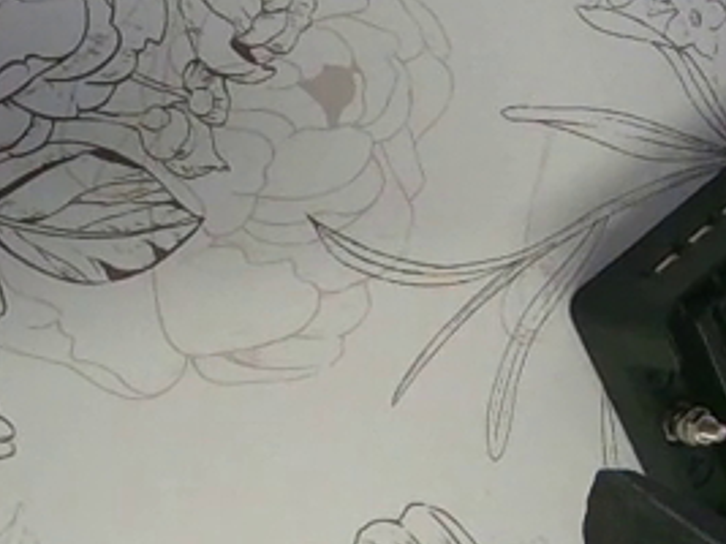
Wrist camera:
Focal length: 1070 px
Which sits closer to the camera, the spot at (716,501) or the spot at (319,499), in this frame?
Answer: the spot at (319,499)
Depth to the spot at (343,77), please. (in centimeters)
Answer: 23.6 centimeters
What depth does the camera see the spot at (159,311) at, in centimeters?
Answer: 21.8 centimeters
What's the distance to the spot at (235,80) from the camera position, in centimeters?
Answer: 22.3 centimeters
